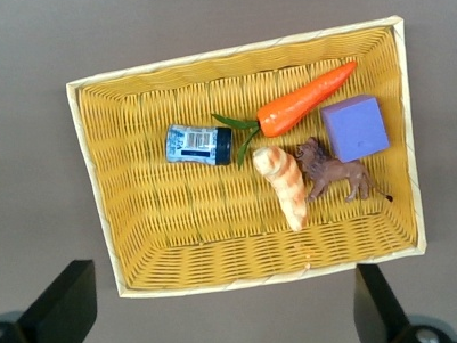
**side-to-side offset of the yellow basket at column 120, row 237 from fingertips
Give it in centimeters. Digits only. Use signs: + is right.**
-16.1

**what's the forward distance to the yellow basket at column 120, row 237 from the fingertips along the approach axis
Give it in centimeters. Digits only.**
38.0

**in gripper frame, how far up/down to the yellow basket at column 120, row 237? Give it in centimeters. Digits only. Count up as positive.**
-14.3

